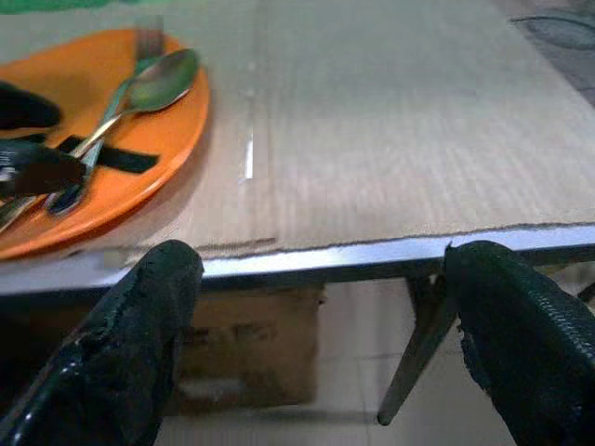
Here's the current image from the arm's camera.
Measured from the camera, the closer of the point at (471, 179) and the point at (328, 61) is the point at (471, 179).
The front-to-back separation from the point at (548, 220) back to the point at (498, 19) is 13.5 cm.
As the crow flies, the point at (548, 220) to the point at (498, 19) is 22.7 cm.
